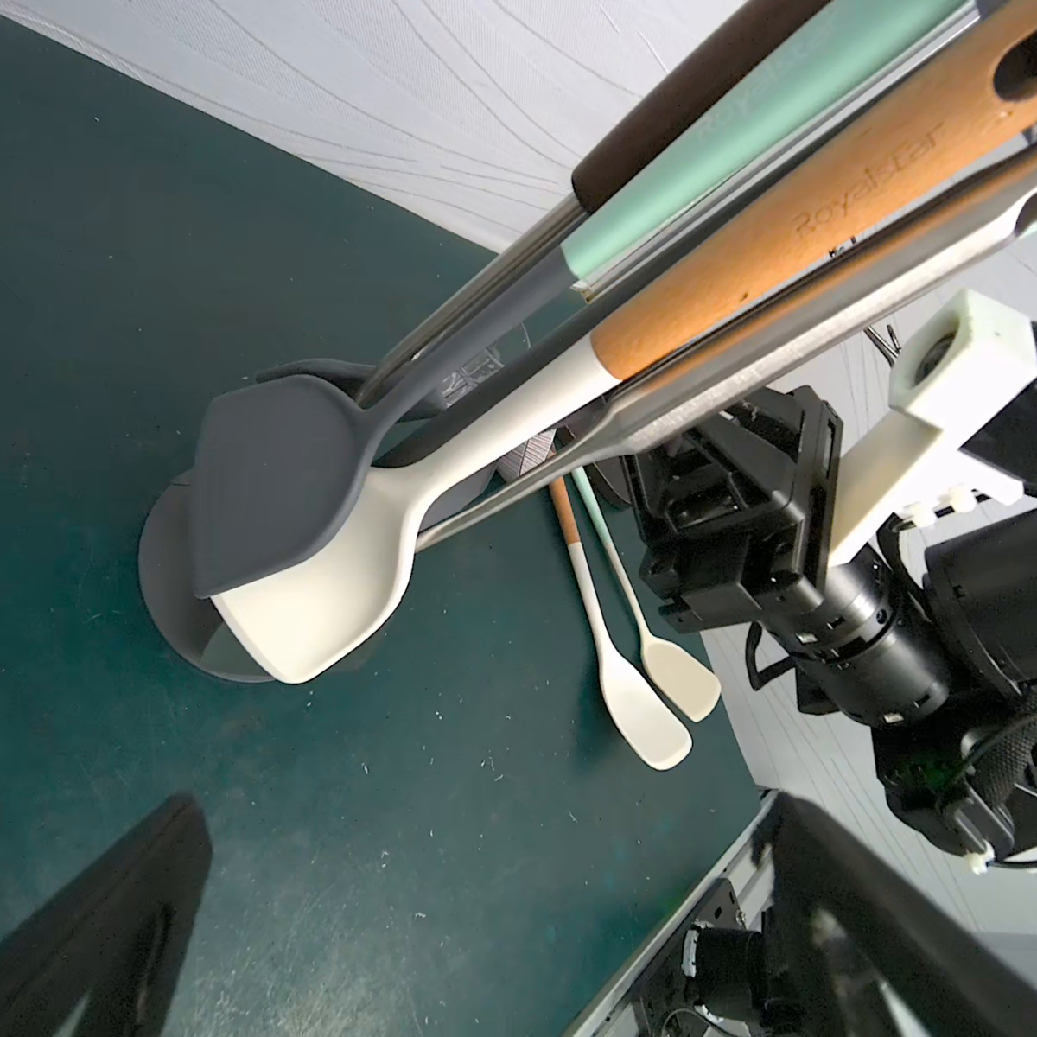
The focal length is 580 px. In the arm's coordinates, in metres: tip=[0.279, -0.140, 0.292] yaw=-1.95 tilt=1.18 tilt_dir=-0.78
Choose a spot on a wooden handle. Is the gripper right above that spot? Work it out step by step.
Wooden handle: pixel (943, 117)
Spot straight below the gripper: (74, 865)
Offset right in the picture ≈ 0.036 m
Offset up in the picture ≈ 0.117 m
Picture right, in the arm's axes = (cos(yaw), sin(yaw)) = (cos(-1.95), sin(-1.95)) = (-0.370, -0.929)
Picture up, in the arm's axes = (-sin(yaw), cos(yaw)) = (0.929, -0.370)
Move = offset right · picture right + offset up · picture up = 0.036 · (-0.370, -0.929) + 0.117 · (0.929, -0.370) = (0.095, -0.077) m
Target = tip + move = (0.279, -0.140) + (0.095, -0.077) = (0.374, -0.217) m
Distance to move = √(0.095² + (-0.077)²) = 0.122 m
Lined up (within 0.02 m)? 0.122 ≥ 0.02, so no
